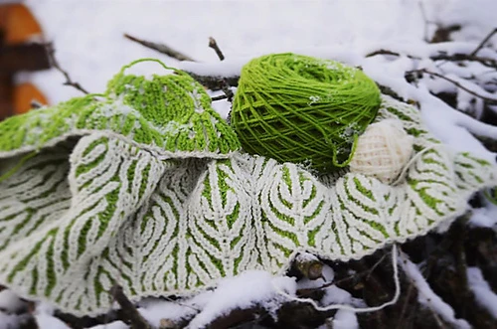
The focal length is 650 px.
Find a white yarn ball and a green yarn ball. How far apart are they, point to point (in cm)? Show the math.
White yarn ball: pixel (383, 150), depth ≈ 49.2 cm
Green yarn ball: pixel (302, 109), depth ≈ 50.4 cm
Difference across the image ≈ 6.8 cm
Depth difference = 50.4 − 49.2 = 1.2 cm
Total distance = √(difference across the image² + depth difference²) = √(6.8² + 1.2²) = 6.9 cm
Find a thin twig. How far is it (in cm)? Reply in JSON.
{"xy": [160, 49], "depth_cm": 69.0}
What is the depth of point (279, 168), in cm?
51.3
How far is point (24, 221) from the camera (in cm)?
46.3
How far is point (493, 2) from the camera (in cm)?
68.3
